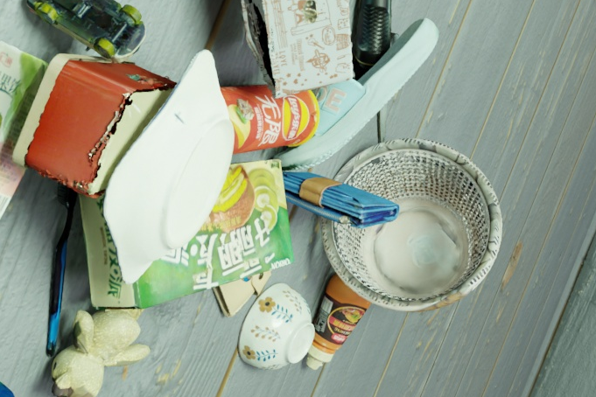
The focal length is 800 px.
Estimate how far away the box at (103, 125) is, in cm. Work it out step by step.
Edge pixels: (131, 62), (70, 188)
Actual span ≈ 10.7 cm
Span in the image = √((131 − 70)² + (188 − 62)²) = 140 px
Depth = focal length × actual span / span in the image = 800 × 10.7 / 140 = 61.1 cm
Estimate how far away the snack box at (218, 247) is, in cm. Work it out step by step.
Edge pixels: (87, 258), (289, 213)
Actual span ≈ 20.1 cm
Span in the image = √((289 − 87)² + (258 − 213)²) = 207 px
Depth = focal length × actual span / span in the image = 800 × 20.1 / 207 = 77.7 cm
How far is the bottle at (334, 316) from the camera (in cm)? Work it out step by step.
Edge pixels: (354, 292), (306, 364)
Actual span ≈ 12.6 cm
Span in the image = √((354 − 306)² + (364 − 292)²) = 87 px
Depth = focal length × actual span / span in the image = 800 × 12.6 / 87 = 115.9 cm
